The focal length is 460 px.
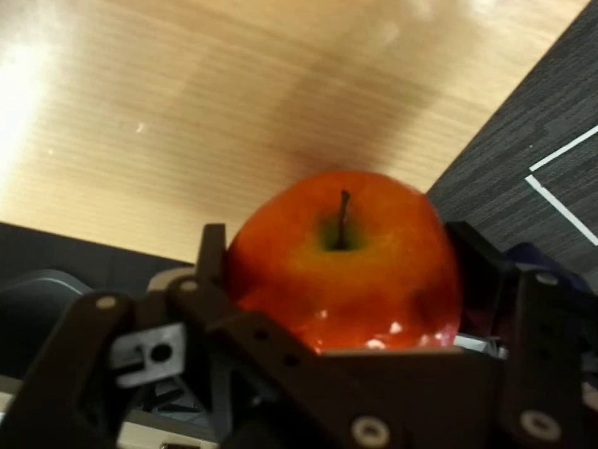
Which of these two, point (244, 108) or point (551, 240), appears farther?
point (551, 240)

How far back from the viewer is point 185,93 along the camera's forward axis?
16.0cm

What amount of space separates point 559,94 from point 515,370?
1383mm

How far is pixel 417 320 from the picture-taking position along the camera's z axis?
0.12m

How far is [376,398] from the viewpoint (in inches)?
2.93

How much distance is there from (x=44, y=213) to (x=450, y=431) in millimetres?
190

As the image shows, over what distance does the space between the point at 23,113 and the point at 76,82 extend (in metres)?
0.03

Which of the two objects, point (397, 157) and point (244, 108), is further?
point (397, 157)

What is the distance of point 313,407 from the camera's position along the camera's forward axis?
0.07 metres

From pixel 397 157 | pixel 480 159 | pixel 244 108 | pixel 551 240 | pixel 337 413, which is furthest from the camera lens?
pixel 551 240

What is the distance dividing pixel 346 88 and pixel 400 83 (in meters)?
0.02

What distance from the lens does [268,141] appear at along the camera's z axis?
0.18 metres

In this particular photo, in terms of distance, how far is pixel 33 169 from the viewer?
0.596ft

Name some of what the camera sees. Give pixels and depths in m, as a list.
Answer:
- bench [166, 118]: 0.167 m
- apple [349, 274]: 0.127 m

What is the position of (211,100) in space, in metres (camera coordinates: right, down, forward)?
(-0.032, -0.045, 0.162)

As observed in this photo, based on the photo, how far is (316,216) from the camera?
0.14 meters

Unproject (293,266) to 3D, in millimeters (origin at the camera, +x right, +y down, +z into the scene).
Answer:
(-2, 12, 130)

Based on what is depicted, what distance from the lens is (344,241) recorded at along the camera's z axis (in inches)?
5.46
